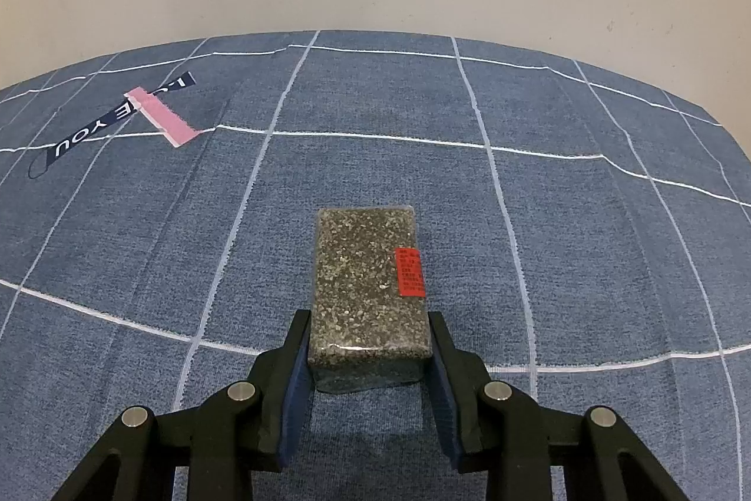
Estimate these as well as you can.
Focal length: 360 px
estimated width of the speckled bar (millimetres): 34
depth of the speckled bar (millimetres): 111
the speckled bar longest visible dimension (millimetres): 63
the blue cloth z distance from camera (millimetres): 150
